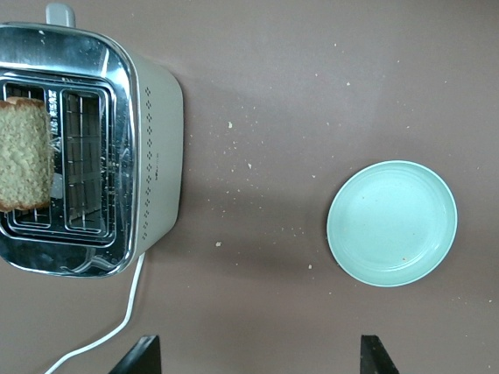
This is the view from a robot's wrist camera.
> how much left or right till im lined up with the toaster at pixel (158, 158)
[A] right: 134 millimeters
[B] left: 134 millimeters
B
> right of the claw: the pale green plate at pixel (392, 222)?
[A] Yes
[B] No
A
> Estimate the camera's range to the pale green plate at pixel (392, 222).
[A] 325 millimeters
[B] 530 millimeters
B
> How far does the camera sit from the toaster at pixel (158, 158)?
[A] 390 millimeters
[B] 706 millimeters
[C] 215 millimeters
[D] 119 millimeters
A
